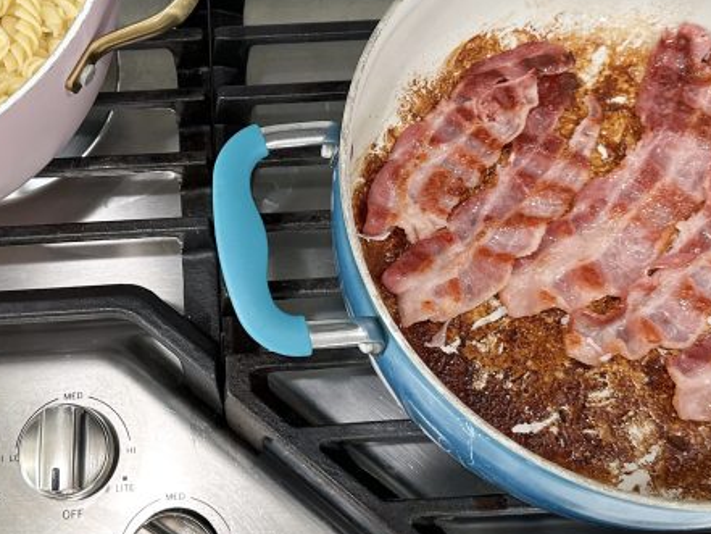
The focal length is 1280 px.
Q: What's the camera's distance to the pot rim at [550, 465] in millimetres? Tell me briefly.
A: It's 462 mm away.
Q: Report the depth value at the blue silicone handle grip at [250, 249]. In millimetres, please. Tell me briefly.
A: Somewhere near 491 mm.
Q: What's the camera depth reading for the spot at pixel [463, 66] in millimetres? Tell me briefly.
A: 623 mm.
Q: between the spot at pixel [83, 346] and the spot at pixel [274, 65] which is further from camera
Tell me briefly.
A: The farther one is the spot at pixel [274, 65].
Q: What's the depth to the spot at pixel [476, 31] in millimetres? Tell me briefly.
A: Maybe 625 mm.
Q: how far apart the spot at pixel [83, 346] and the blue silicone handle grip at [250, 249]
In millimetres, please. Tell me briefly.
A: approx 105 mm
Q: how far is the spot at pixel [463, 66] from the pot rim at [550, 465] in real life
In millimetres, please. Tell me briefly.
A: I get 220 mm.
